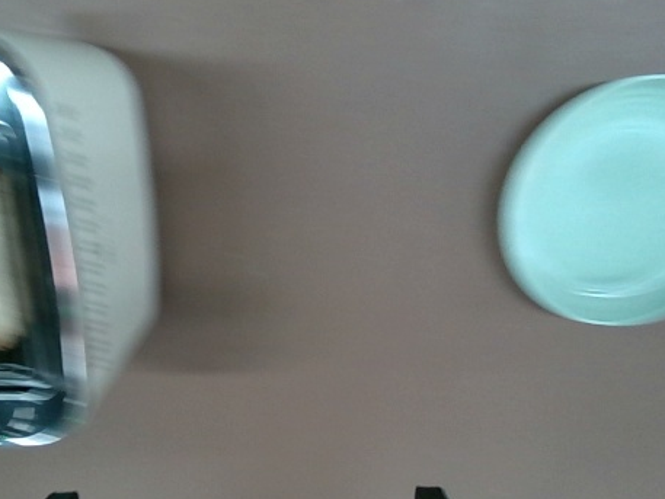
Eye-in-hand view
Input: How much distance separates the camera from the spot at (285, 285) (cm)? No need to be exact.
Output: about 50 centimeters
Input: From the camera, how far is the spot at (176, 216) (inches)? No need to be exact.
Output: about 19 inches
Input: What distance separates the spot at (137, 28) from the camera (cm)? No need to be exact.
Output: about 44 centimeters
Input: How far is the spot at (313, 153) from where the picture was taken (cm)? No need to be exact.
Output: about 47 centimeters
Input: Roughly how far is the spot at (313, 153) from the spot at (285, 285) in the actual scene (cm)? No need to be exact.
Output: about 12 centimeters
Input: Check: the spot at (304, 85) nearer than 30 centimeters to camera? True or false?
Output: false
